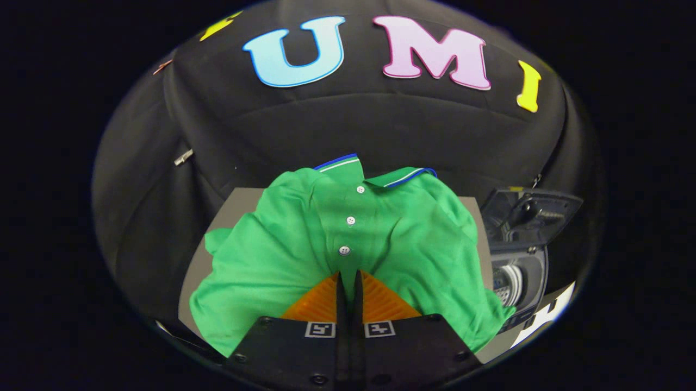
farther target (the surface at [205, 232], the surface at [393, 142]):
the surface at [205, 232]
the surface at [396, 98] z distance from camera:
45.6 centimetres
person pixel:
not in view
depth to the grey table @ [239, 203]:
25.2 centimetres
